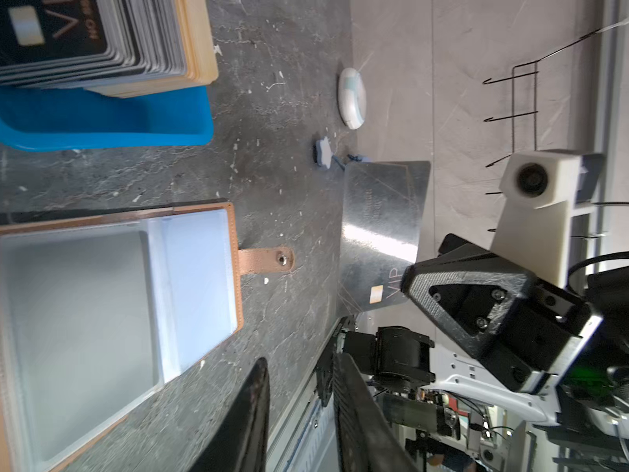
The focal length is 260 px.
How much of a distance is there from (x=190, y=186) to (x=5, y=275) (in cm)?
10.7

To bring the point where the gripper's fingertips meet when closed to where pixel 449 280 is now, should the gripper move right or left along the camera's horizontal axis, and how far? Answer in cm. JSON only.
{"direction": "right", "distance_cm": 9.0}

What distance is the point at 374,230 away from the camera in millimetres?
150

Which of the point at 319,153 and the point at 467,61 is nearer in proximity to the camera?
the point at 319,153

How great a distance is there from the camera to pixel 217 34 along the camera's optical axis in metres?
0.209

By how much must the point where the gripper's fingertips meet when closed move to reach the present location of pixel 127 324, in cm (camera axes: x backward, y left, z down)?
(-4.3, 9.6, -0.2)

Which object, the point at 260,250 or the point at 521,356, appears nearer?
the point at 521,356

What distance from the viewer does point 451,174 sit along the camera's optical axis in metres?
0.655

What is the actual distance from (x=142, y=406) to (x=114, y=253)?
9.1cm

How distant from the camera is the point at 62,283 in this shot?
4.45 inches

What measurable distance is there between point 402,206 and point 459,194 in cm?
59.5

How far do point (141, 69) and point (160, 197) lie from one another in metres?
0.080

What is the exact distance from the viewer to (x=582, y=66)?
526 millimetres

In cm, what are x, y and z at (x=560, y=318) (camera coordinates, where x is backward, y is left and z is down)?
(-17.5, -15.4, 4.8)

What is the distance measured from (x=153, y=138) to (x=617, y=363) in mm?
365

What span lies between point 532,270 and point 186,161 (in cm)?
25.7

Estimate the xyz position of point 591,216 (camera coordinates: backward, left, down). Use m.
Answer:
(-0.551, -0.554, -0.036)

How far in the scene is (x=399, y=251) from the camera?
161mm

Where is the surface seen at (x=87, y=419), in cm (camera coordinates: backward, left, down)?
(-12.5, 10.9, 8.2)

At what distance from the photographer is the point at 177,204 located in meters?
0.178

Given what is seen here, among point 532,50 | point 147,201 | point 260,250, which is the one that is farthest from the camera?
point 532,50

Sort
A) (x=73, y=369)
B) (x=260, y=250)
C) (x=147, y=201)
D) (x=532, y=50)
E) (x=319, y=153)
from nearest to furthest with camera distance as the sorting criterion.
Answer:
1. (x=73, y=369)
2. (x=147, y=201)
3. (x=260, y=250)
4. (x=319, y=153)
5. (x=532, y=50)

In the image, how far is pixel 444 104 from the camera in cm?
63.1

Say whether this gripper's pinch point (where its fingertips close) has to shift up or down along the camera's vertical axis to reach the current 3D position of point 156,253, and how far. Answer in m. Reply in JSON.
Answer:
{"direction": "up", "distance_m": 0.037}

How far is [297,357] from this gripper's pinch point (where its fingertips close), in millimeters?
276

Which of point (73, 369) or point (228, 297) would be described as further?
point (228, 297)

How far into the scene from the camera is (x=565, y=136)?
557 millimetres
